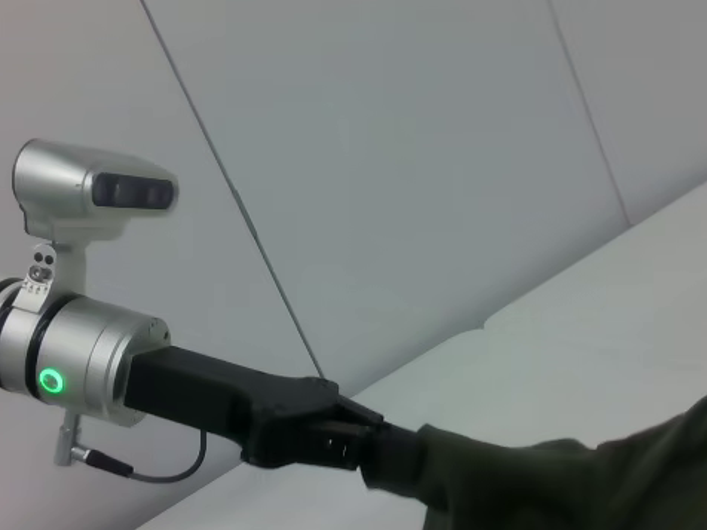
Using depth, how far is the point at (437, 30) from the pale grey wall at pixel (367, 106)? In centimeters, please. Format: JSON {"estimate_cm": 10.3}
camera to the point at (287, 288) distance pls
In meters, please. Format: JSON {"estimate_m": 0.856}
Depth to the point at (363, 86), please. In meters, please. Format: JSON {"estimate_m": 0.864}
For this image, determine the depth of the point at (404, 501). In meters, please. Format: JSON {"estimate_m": 0.629}
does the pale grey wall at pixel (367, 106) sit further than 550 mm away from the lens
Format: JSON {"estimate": true}
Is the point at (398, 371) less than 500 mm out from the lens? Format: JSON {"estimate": false}
